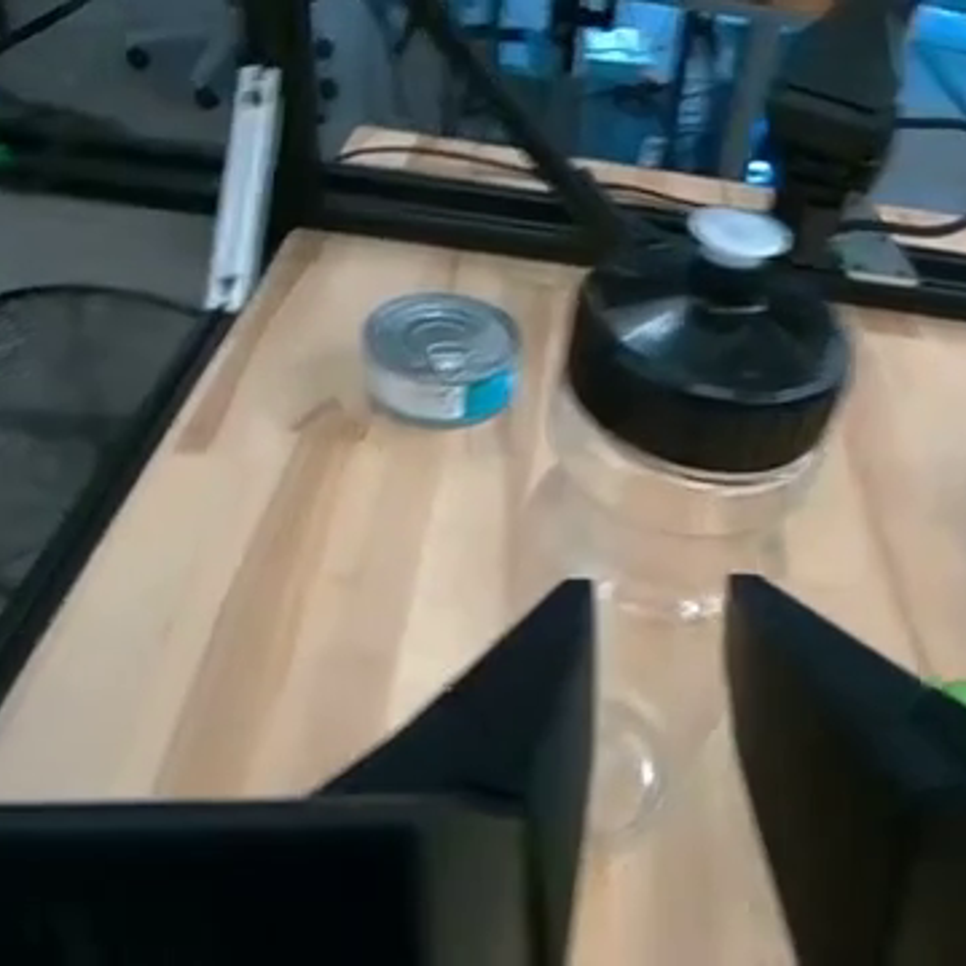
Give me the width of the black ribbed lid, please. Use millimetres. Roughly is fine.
60
